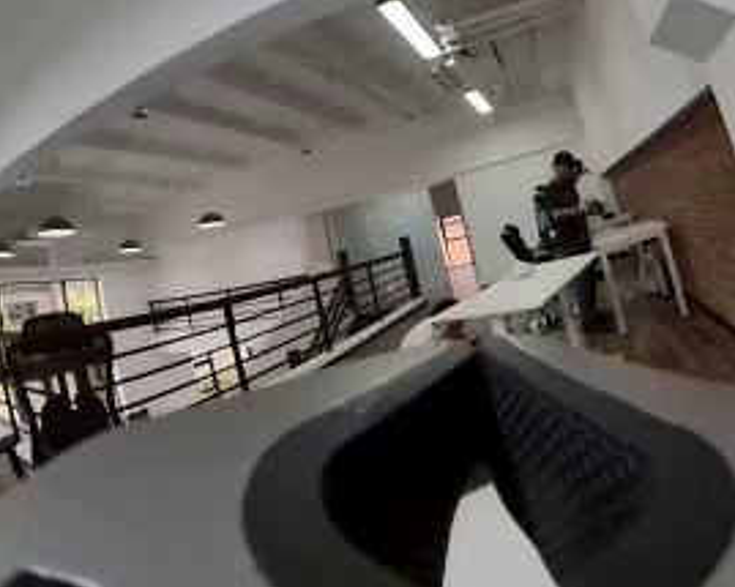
* **true distance pixel <657, 318> to pixel <383, 187> (meters):** 3.14
* **true distance pixel <706, 271> to pixel <553, 217> (meters):** 1.16
* **true distance pixel <506, 154> to pixel <564, 200> (meters):** 1.67
* **distance from camera to pixel <553, 217> (meters):** 2.86
* **pixel <657, 318> depth estimate (meters):** 2.66
* **camera-nearest of pixel <506, 154> and pixel <706, 271>:** pixel <706, 271>
